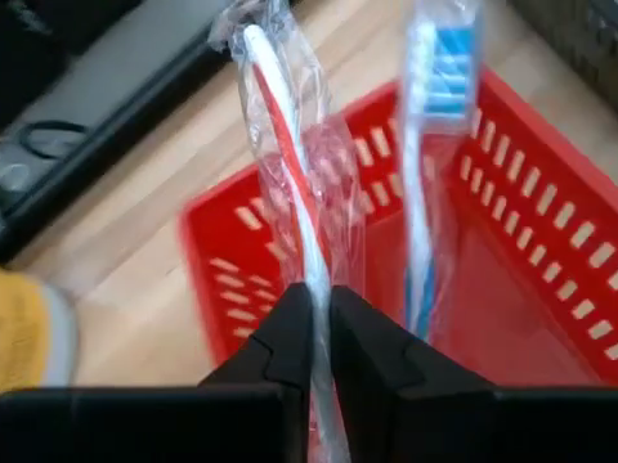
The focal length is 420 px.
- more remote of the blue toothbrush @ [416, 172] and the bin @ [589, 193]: blue toothbrush
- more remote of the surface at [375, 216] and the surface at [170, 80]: surface at [170, 80]
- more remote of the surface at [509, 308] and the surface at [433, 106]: surface at [509, 308]
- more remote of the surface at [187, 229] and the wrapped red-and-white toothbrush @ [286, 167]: surface at [187, 229]
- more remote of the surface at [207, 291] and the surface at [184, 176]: surface at [184, 176]
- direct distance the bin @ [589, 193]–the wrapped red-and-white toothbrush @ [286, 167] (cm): 8
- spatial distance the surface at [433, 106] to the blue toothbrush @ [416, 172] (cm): 2
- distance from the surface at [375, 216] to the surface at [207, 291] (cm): 8
